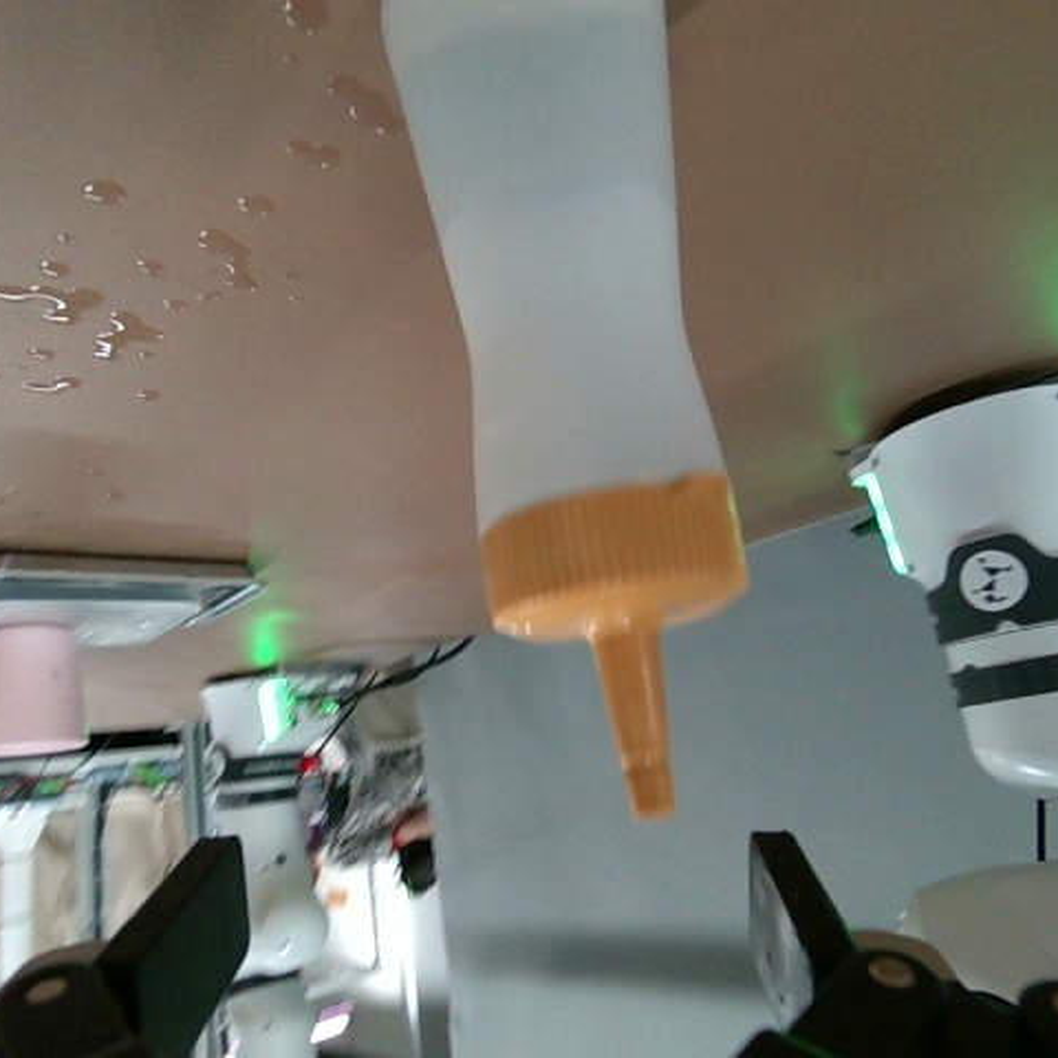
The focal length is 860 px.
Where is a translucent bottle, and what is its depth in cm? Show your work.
Pixel: (534, 98)
Edge pixels: (475, 415), (697, 382)
Size in the image = √((697 - 475)² + (415 - 382)²) = 224 px
True size ≈ 4.5 cm
Depth = focal length · true size / size in the image = 860 · 4.5 / 224 = 17.3 cm
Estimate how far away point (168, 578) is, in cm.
61.3
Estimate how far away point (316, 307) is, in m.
0.34
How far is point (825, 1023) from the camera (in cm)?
9.3
